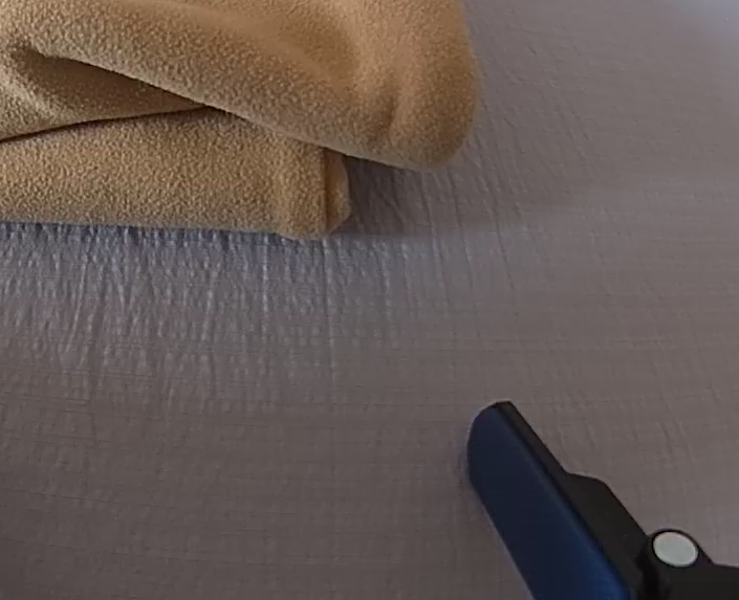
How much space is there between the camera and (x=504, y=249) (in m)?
0.148

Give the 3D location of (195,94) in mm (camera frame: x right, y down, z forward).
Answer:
(-28, -35, 102)

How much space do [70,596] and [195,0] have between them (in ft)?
0.362

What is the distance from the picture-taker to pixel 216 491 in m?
0.110

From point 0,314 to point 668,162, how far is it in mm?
180

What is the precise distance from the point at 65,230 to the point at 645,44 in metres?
0.198

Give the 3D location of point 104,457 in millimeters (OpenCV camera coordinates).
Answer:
(-46, 29, 108)

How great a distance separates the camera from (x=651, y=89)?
0.627ft

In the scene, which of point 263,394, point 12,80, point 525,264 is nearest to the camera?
point 12,80

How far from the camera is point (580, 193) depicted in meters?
0.161

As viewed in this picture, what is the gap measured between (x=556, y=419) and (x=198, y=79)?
9.6 cm

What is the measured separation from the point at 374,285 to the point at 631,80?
0.121 m

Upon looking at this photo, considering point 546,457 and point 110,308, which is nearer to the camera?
point 546,457

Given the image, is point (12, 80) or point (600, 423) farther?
point (600, 423)

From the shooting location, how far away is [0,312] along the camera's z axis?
0.115 meters

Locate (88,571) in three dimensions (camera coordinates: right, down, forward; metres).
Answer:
(-0.046, 0.049, 0.098)

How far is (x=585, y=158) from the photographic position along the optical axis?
6.59 inches

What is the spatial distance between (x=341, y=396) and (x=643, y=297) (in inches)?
3.12

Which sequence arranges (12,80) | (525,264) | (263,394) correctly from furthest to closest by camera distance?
(525,264)
(263,394)
(12,80)

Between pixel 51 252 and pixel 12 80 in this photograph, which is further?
pixel 51 252

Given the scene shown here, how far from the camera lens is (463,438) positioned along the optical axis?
12.4cm

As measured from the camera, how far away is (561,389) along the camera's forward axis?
13.4cm

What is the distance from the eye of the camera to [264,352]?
0.124 metres
